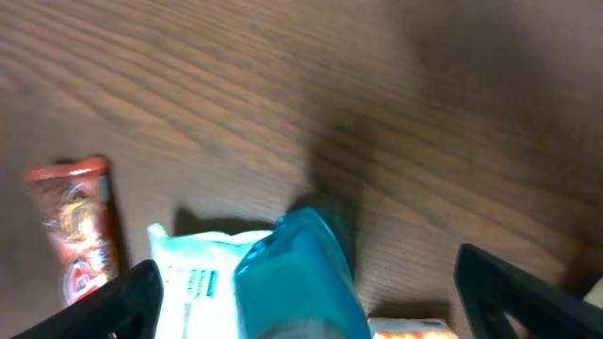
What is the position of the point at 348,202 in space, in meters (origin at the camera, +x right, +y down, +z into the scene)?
(0.035, 0.025, 0.217)

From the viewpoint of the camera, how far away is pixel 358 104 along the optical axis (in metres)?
0.224

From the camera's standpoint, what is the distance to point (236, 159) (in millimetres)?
225

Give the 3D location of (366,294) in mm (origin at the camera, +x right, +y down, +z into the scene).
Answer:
(47, 88, 212)

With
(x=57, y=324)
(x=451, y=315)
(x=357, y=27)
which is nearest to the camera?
(x=57, y=324)

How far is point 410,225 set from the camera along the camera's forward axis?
0.703ft

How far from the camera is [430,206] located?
0.704 feet

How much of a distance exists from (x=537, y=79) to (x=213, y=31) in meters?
0.243

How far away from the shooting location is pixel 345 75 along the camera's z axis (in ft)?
0.742

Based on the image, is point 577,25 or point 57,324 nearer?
point 57,324

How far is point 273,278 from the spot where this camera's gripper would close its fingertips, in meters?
0.008

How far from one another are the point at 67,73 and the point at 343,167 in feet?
0.748

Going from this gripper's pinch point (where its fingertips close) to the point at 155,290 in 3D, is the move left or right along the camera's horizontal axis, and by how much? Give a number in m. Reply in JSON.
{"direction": "left", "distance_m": 0.042}

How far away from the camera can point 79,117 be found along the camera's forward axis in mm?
235

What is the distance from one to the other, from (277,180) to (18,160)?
0.203m

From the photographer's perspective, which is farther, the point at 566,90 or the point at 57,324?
the point at 566,90

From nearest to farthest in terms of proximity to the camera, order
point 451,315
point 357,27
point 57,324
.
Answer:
point 57,324 < point 451,315 < point 357,27

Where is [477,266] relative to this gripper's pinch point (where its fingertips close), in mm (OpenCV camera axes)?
(49, -8, -12)

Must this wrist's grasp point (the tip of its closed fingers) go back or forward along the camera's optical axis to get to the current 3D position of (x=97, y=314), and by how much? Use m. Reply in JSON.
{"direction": "back", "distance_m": 0.029}

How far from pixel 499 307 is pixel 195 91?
223 mm

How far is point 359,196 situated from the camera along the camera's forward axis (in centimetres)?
21.7

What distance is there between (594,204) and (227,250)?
9.93 inches

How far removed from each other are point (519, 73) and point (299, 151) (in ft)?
0.557

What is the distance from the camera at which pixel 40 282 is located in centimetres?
22.5

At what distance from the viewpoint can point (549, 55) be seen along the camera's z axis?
0.220m

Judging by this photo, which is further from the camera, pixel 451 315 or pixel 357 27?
pixel 357 27

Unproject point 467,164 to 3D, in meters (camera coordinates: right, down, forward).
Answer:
(0.120, -0.003, 0.216)
